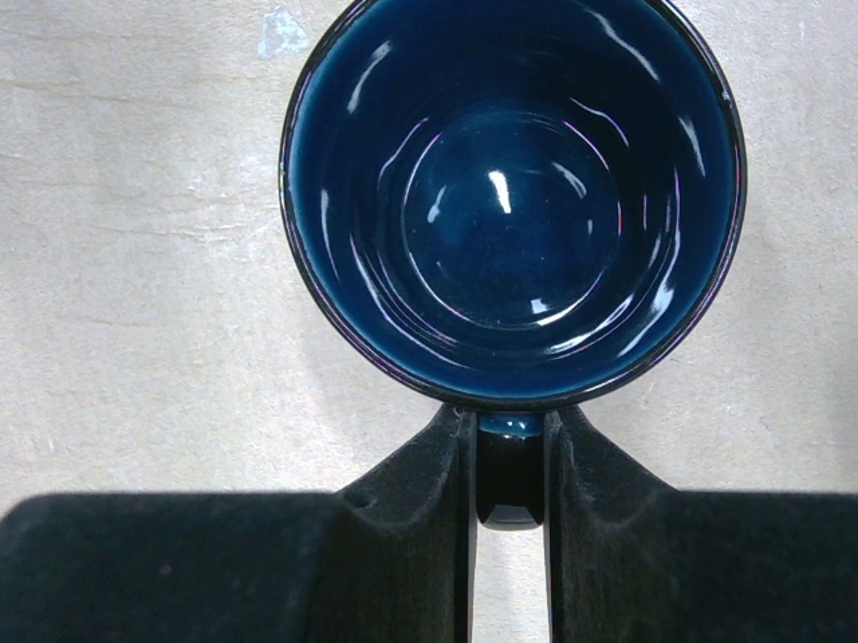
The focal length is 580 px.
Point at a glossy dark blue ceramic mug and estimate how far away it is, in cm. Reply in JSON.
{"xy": [512, 137], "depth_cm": 15.3}
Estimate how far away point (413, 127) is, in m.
0.140
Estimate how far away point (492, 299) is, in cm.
16.1
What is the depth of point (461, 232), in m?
0.157
